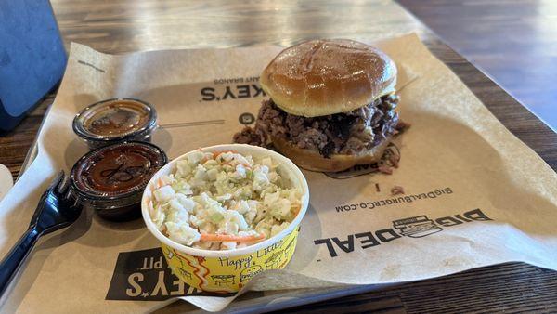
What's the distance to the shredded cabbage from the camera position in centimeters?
35.7 centimetres
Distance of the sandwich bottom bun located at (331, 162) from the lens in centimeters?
43.5 centimetres
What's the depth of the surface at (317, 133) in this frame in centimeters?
43.1 centimetres
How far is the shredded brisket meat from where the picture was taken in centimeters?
43.4 centimetres
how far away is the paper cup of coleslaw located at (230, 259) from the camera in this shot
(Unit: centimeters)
32.3 centimetres
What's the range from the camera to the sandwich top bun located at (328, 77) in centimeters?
41.9 centimetres
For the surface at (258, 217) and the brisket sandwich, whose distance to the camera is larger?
the brisket sandwich
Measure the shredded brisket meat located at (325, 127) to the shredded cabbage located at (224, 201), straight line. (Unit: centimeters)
11.7 centimetres
